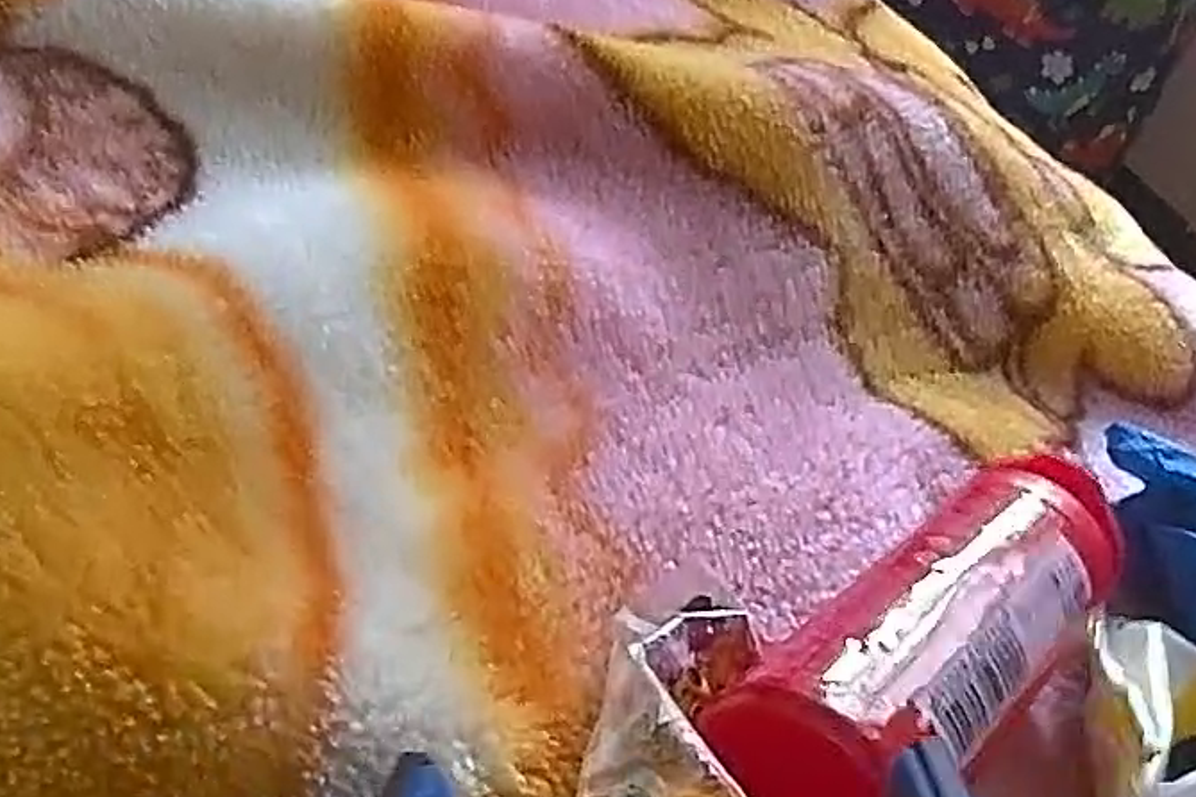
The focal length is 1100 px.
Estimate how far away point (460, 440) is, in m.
0.164
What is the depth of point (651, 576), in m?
0.169
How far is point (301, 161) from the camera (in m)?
0.193
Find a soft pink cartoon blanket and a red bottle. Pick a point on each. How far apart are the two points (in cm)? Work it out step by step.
Soft pink cartoon blanket: at (15, 251), depth ≈ 15.4 cm
Red bottle: at (969, 613), depth ≈ 15.3 cm
Offset across the image ≈ 16.0 cm
Depth offset = 15.4 - 15.3 = 0.1 cm
Straight-line distance = sqrt(offset across the image^2 + depth offset^2) = sqrt(16.0^2 + 0.1^2) = 16.0 cm
